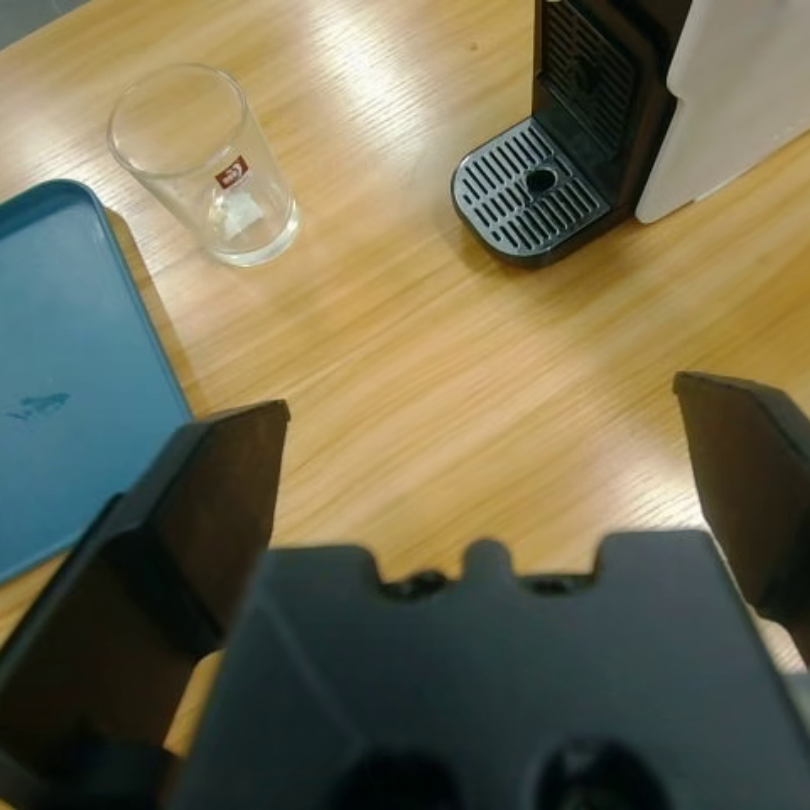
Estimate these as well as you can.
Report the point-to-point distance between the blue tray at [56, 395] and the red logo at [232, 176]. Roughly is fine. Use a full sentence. The 3D distance between the blue tray at [56, 395] and the red logo at [232, 176] comes to 179 mm.
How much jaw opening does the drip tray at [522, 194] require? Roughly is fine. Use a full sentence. The span of the drip tray at [522, 194] from edge to edge is 73 mm.
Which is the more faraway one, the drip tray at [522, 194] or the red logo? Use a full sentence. Comparing how far the drip tray at [522, 194] and the red logo are from the camera, the farther is the drip tray.
